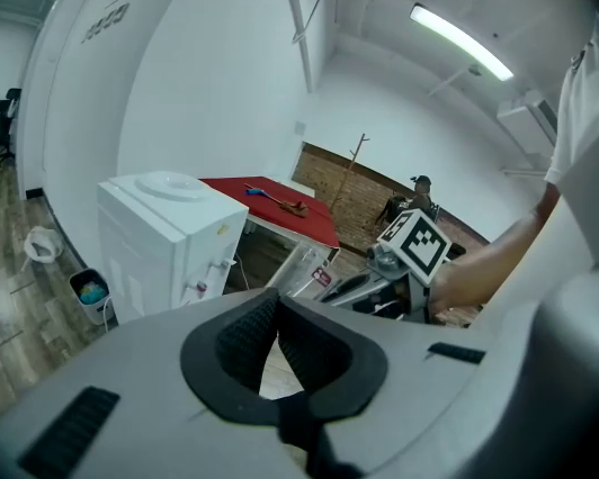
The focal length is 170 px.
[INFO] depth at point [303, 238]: 75.3 centimetres.
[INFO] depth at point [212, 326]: 6.6 centimetres.
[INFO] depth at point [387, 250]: 21.0 centimetres.
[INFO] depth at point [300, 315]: 8.9 centimetres.
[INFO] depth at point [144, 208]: 21.9 centimetres.
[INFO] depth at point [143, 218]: 20.5 centimetres.
